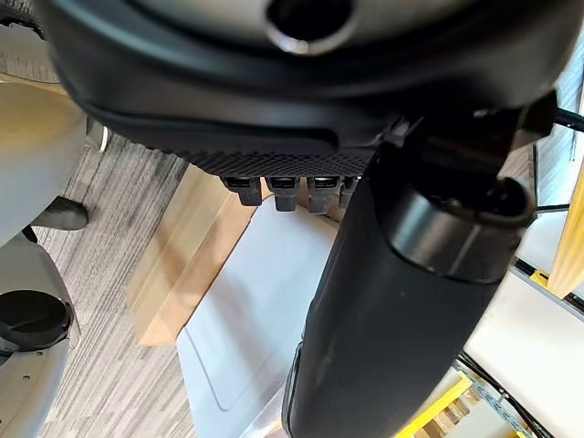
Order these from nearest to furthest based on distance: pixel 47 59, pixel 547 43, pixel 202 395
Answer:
pixel 547 43
pixel 47 59
pixel 202 395

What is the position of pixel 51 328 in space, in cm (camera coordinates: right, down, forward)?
(-22.9, 8.6, 24.7)

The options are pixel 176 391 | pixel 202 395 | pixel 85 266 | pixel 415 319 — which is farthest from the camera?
pixel 176 391

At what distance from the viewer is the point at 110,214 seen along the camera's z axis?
1.892 feet

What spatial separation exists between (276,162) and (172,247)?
22.05 inches

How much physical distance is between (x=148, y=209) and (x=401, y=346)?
65.8cm

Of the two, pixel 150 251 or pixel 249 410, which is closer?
pixel 249 410

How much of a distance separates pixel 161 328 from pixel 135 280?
14.5 cm

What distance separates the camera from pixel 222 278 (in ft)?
1.848

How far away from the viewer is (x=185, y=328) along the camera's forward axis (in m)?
0.615

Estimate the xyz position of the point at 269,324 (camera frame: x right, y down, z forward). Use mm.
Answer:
(-58, 147, 440)

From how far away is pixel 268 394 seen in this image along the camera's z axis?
15.80 inches

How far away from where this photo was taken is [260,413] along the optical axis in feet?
1.337

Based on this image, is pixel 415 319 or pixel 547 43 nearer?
pixel 547 43

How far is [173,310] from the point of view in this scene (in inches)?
22.87

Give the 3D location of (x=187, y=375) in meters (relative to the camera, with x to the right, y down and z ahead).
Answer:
(-0.242, 0.293, 0.566)

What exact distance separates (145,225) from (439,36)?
699 millimetres

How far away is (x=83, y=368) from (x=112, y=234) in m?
0.459

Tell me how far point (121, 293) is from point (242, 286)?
0.389m

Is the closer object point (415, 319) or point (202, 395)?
point (415, 319)

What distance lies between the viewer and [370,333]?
6.7 centimetres

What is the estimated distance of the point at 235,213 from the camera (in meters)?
0.518

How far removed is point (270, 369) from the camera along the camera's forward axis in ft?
1.350
